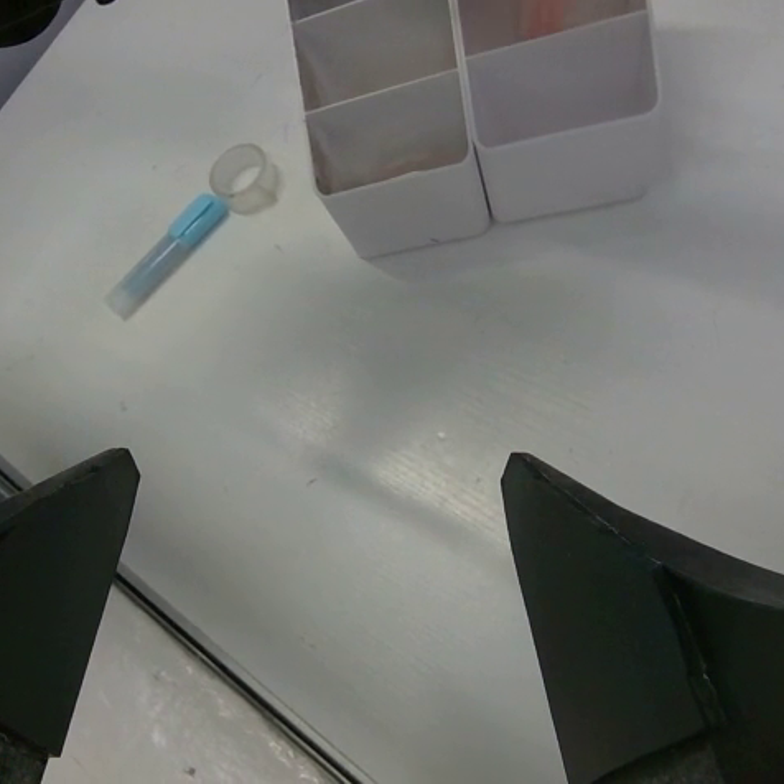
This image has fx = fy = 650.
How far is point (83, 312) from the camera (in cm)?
51.8
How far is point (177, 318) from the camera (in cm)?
47.9
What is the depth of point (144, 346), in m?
0.481
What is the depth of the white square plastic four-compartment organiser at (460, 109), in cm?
35.0
